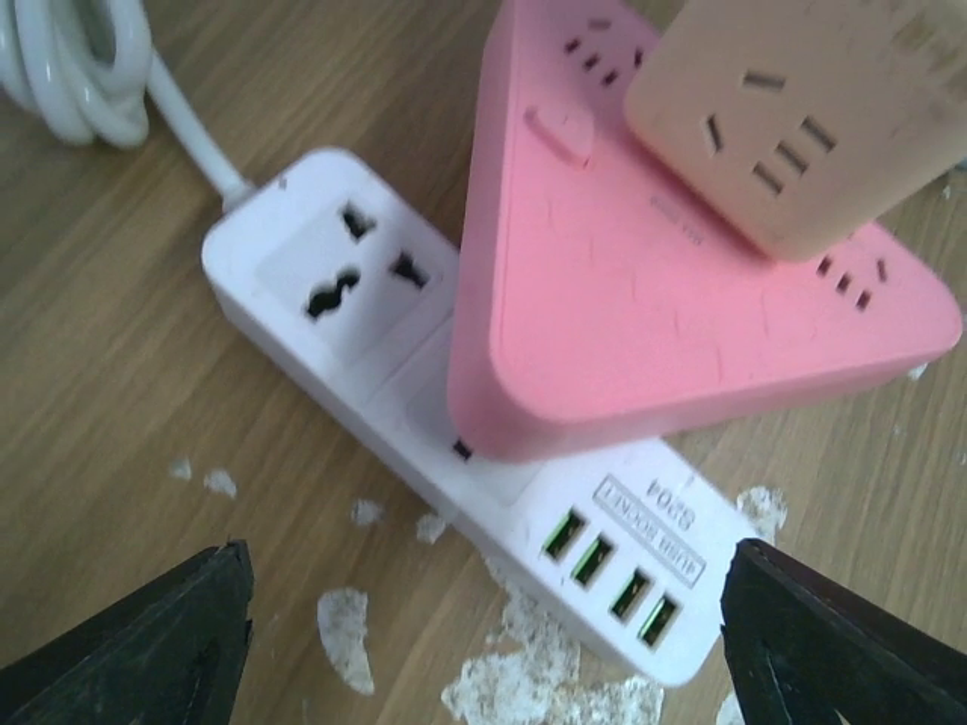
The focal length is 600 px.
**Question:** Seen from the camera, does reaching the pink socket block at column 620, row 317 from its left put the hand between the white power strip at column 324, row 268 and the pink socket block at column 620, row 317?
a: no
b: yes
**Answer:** b

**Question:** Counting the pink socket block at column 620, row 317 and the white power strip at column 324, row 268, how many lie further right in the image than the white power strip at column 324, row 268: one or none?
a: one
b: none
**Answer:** a

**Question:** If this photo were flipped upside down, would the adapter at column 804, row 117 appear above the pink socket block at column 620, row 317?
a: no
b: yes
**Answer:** a

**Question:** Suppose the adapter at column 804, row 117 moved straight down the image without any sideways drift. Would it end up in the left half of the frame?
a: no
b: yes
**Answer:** a

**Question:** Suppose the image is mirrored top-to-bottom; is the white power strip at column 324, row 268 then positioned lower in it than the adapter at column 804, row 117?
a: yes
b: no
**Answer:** b

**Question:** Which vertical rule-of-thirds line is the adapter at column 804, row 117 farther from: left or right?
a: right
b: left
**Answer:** b

